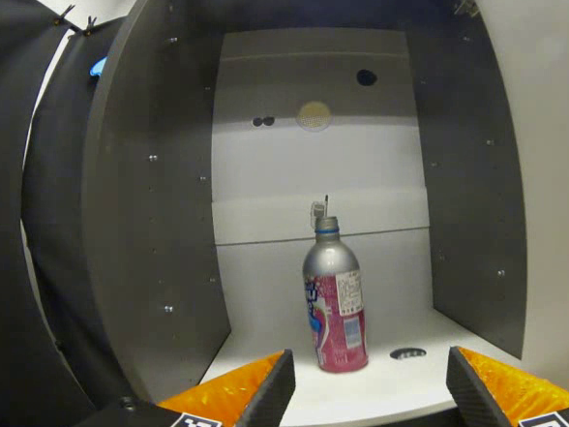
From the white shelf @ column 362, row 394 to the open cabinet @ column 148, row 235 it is 26.0 centimetres.
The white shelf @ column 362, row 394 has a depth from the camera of 23.9 centimetres.
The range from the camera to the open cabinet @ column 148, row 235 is 27.6 centimetres.
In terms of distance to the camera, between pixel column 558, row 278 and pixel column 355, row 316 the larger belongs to pixel column 355, row 316.
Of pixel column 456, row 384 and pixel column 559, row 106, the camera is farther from pixel column 559, row 106.
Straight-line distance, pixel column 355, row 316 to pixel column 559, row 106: 29.6 centimetres.
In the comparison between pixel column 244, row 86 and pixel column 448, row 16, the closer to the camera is pixel column 448, row 16.
